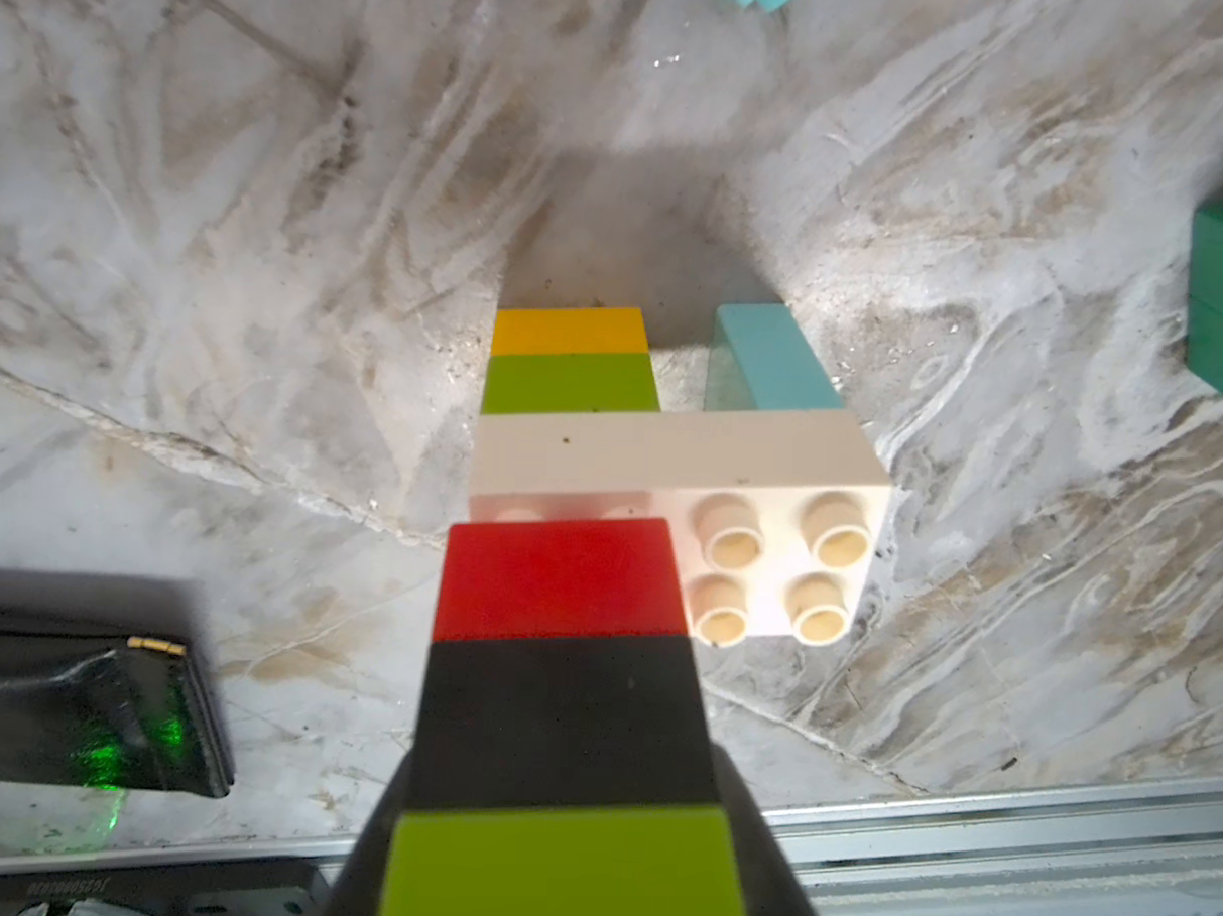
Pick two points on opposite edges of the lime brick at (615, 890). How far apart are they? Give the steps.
Real span ≈ 3.1 cm
Opposite edges: (384, 890), (740, 890)
Apparent span = 740 − 384 = 356 px
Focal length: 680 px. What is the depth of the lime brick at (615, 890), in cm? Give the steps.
Depth = focal length × real span ÷ apparent span = 680 × 3.1 ÷ 356 = 5.9 cm
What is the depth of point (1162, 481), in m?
0.178
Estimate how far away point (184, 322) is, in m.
0.154
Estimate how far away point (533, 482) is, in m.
0.098
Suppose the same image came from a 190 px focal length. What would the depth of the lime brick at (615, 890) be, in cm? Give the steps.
Depth = focal length × real span ÷ apparent span = 190 × 3.1 ÷ 356 = 1.7 cm
